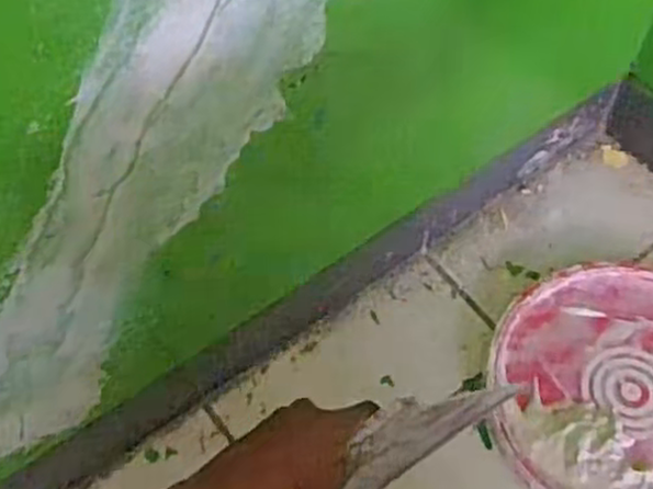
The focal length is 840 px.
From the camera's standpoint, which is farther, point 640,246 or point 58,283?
point 640,246

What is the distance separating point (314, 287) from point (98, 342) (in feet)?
0.875

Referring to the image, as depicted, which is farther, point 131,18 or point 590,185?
point 590,185

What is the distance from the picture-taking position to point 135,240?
58.8cm

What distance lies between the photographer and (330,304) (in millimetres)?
870

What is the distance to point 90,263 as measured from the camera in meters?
0.577

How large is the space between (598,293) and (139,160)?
22.13 inches

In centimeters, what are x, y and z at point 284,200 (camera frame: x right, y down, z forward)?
(-4.2, -4.4, 83.1)

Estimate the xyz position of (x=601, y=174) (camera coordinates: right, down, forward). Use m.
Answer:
(0.326, -0.082, 0.999)

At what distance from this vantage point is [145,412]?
0.821 m

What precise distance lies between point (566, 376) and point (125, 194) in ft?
1.693

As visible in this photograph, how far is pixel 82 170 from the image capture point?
50.4 centimetres

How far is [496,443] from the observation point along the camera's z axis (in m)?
0.821

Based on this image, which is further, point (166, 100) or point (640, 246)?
point (640, 246)

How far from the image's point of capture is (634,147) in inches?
39.77

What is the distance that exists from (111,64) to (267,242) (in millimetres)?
401

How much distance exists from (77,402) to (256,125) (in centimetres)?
29.0

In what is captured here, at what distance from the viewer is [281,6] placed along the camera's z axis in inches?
19.99

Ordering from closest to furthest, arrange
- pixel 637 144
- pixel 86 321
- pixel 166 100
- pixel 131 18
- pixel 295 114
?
pixel 131 18 → pixel 166 100 → pixel 86 321 → pixel 295 114 → pixel 637 144

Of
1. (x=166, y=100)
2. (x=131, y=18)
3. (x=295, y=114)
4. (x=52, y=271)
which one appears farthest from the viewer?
(x=295, y=114)

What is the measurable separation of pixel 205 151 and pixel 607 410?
1.683ft

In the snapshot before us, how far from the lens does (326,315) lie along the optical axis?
87.2 cm

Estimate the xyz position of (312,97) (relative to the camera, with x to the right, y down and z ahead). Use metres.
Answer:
(-0.014, -0.142, 0.813)
